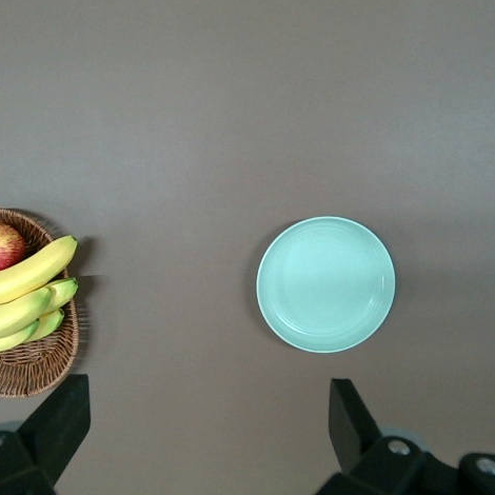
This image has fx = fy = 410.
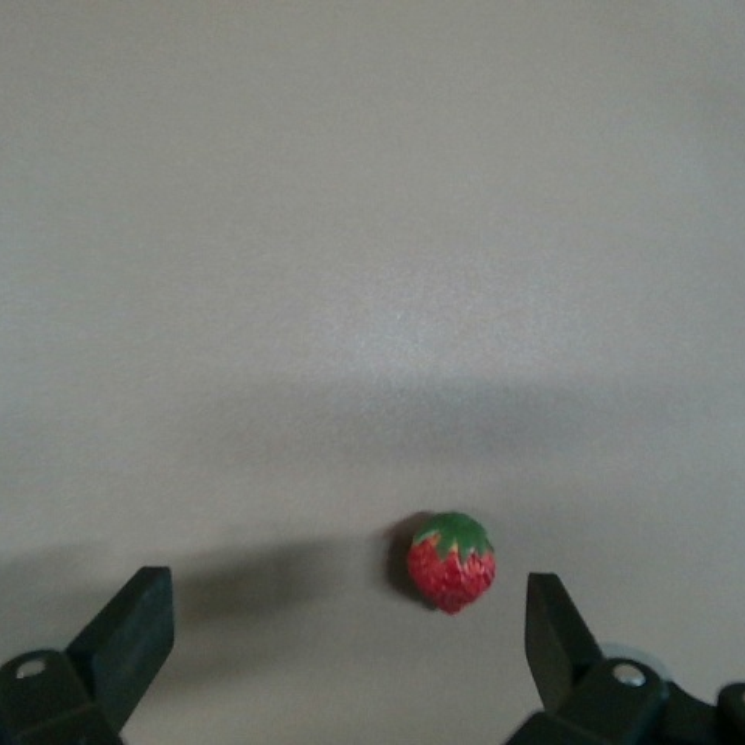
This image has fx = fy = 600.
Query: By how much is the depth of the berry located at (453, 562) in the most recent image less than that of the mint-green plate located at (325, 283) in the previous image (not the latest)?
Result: 15.6 in
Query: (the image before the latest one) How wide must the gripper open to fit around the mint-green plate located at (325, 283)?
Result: approximately 7.9 in
